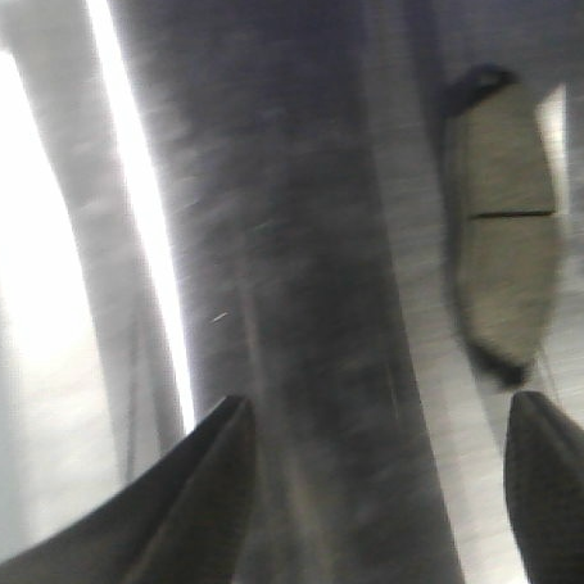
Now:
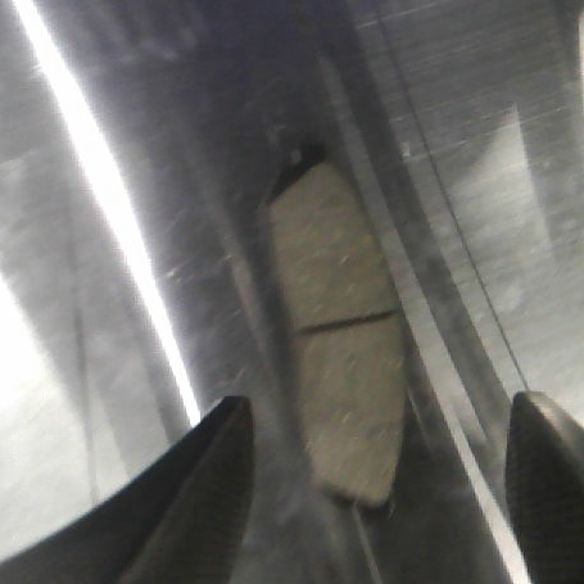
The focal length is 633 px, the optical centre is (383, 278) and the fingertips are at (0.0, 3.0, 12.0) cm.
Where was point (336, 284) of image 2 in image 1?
[513, 181]
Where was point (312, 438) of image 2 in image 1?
[476, 302]
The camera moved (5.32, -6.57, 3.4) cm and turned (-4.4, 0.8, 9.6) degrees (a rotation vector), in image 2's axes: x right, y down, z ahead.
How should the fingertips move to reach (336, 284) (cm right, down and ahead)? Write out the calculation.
In image 1: (513, 181)
Lens distortion: small
Corrected for the turn = (513, 181) rotated by (4.4, -0.8, -9.6) degrees = (484, 111)
Parallax in y = 111 - 284 = -173 px
Pixels from centre = 111 - 278 = -167 px
Depth = (focal length * move down - pixels from centre * move ahead) / parallax = (633 * (-6.57) - (-167) * 3.4) / (-173) = (-4158.81 - (-567.8)) / (-173) = -3591.01 / (-173) = 20.8 cm
Right of the camera = (x - centre x) * depth / focal length = (336 - 383) * 20.8 / 633 = -1.5 cm
Down from the camera = (y - centre y) * depth / focal length = (284 - 278) * 20.8 / 633 = 0.2 cm
From the fingertips = (right, down, depth) - fingertips = (-1.5, 0.2, 20.8) - (0.0, 3.0, 12.0) = (-1.5, -2.8, 8.8) cm
Between the fingers? no
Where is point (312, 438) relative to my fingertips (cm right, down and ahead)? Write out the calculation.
In image 1: (476, 302)
Lens distortion: small
Corrected for the turn = (476, 302) rotated by (4.4, -0.8, -9.6) degrees = (466, 238)
Parallax in y = 238 - 438 = -200 px
Pixels from centre = 238 - 278 = -40 px
Depth = (focal length * move down - pixels from centre * move ahead) / parallax = (633 * (-6.57) - (-40) * 3.4) / (-200) = (-4158.81 - (-136)) / (-200) = -4022.81 / (-200) = 20.1 cm
Right of the camera = (x - centre x) * depth / focal length = (312 - 383) * 20.1 / 633 = -2.3 cm
Down from the camera = (y - centre y) * depth / focal length = (438 - 278) * 20.1 / 633 = 5.1 cm
From the fingertips = (right, down, depth) - fingertips = (-2.3, 5.1, 20.1) - (0.0, 3.0, 12.0) = (-2.3, 2.1, 8.1) cm
Between the fingers? no
